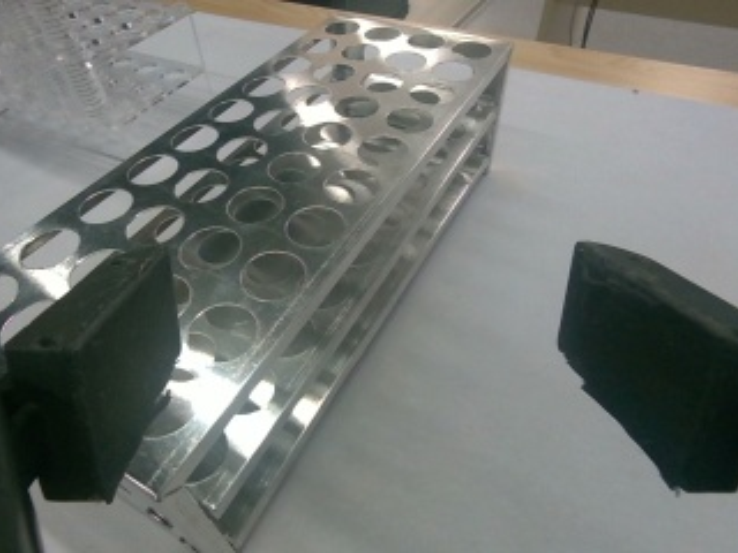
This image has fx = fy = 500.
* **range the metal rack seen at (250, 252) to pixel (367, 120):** 0.081 m
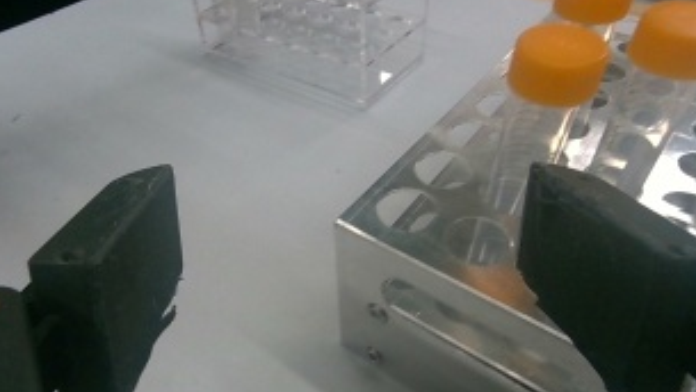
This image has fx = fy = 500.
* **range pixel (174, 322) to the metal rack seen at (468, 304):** 0.135 m
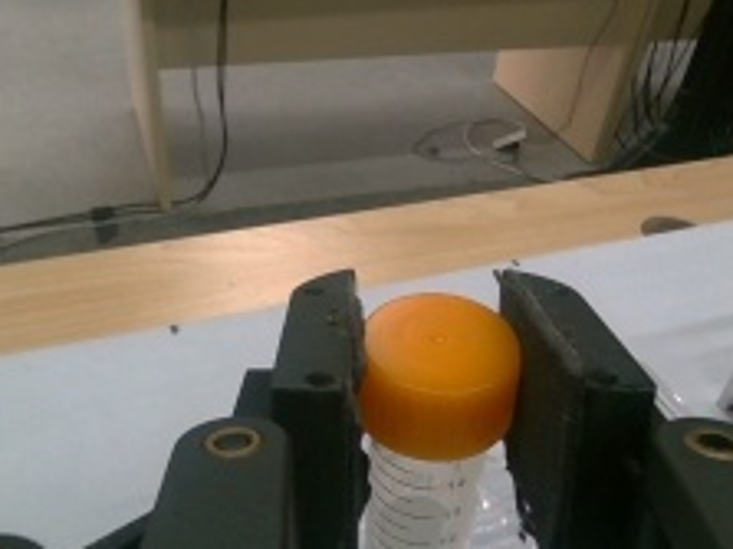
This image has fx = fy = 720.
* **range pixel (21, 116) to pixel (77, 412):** 1.953 m
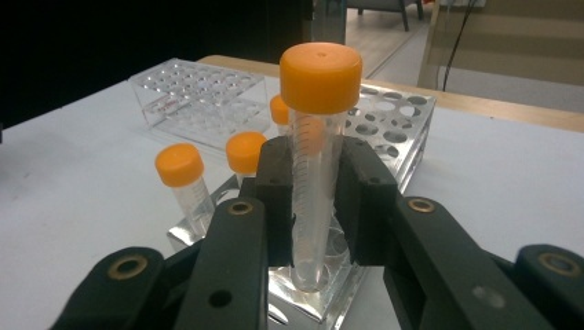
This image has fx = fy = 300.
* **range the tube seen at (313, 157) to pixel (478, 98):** 0.504 m
